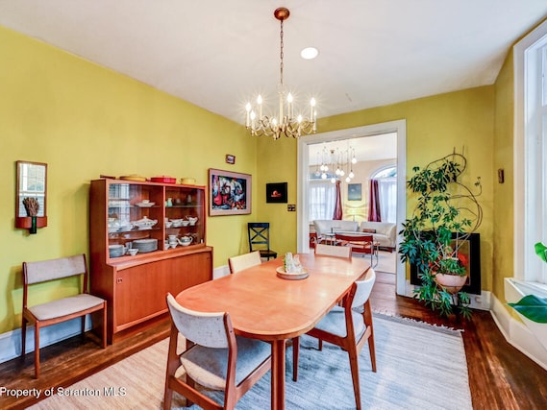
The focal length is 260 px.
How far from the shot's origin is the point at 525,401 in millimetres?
1686

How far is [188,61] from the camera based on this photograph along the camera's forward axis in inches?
101

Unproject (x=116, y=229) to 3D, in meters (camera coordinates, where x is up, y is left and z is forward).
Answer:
(-0.25, 1.63, 2.62)

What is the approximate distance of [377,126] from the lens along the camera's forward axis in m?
3.74

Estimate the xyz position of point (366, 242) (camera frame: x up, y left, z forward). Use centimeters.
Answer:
(-78, -193, 536)

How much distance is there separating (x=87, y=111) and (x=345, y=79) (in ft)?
9.11

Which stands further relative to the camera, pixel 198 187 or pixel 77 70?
pixel 198 187

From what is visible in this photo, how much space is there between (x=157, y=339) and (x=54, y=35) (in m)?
2.85

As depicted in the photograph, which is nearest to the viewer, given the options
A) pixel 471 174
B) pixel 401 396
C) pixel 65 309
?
pixel 401 396

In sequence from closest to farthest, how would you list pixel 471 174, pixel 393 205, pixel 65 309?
pixel 65 309 < pixel 471 174 < pixel 393 205

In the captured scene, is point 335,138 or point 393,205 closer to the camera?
point 335,138

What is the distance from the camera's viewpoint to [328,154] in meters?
7.18

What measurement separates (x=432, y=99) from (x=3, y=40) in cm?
448

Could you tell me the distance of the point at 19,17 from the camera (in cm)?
194

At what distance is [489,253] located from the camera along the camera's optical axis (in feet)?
10.2

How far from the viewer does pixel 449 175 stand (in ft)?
10.7

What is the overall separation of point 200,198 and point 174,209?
39 centimetres

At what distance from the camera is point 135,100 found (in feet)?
9.66

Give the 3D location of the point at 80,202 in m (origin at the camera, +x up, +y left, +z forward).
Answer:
(0.03, 1.93, 2.52)

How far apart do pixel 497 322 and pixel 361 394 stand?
2.00 metres

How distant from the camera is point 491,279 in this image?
3069mm

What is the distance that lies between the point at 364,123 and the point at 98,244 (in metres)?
3.72
